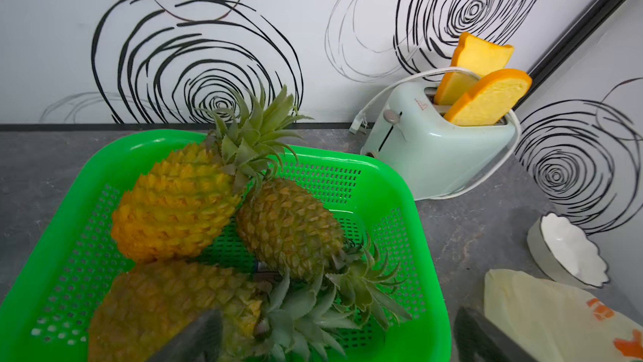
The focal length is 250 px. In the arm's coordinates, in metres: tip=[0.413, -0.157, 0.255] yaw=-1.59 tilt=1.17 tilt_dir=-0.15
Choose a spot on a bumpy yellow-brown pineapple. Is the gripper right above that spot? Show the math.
Bumpy yellow-brown pineapple: pixel (290, 231)
Spot straight below the gripper: (279, 361)
Offset right in the image ≈ -0.006 m (as if seen from straight overhead; perspective puts the point's pixel right of the landing spot)
Offset up in the image ≈ 0.109 m
Image right, in the arm's axes = (cos(yaw), sin(yaw)) = (cos(-1.59), sin(-1.59)) = (-0.019, -1.000)
Image up, in the arm's axes = (-sin(yaw), cos(yaw)) = (1.000, -0.019)
Move = offset right * image right + offset up * image up = -0.006 * (-0.019, -1.000) + 0.109 * (1.000, -0.019) = (0.109, 0.004) m
Target = tip + move = (0.413, -0.157) + (0.109, 0.004) = (0.522, -0.153) m
Length of the move = sqrt(0.109^2 + 0.004^2) = 0.109 m
Lined up (within 0.02 m)? 0.109 >= 0.02, so no
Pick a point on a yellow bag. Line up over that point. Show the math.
Yellow bag: pixel (606, 357)
Spot straight below the gripper: (279, 361)
Offset right in the image ≈ 0.334 m
Offset up in the image ≈ 0.006 m
Image right, in the arm's axes = (cos(yaw), sin(yaw)) = (cos(-1.59), sin(-1.59)) = (-0.019, -1.000)
Image up, in the arm's axes = (-sin(yaw), cos(yaw)) = (1.000, -0.019)
Move = offset right * image right + offset up * image up = 0.334 * (-0.019, -1.000) + 0.006 * (1.000, -0.019) = (0.000, -0.334) m
Target = tip + move = (0.413, -0.157) + (0.000, -0.334) = (0.413, -0.491) m
Length of the move = sqrt(0.000^2 + (-0.334)^2) = 0.334 m
Lined up before moving (within 0.02 m)? 0.334 >= 0.02, so no
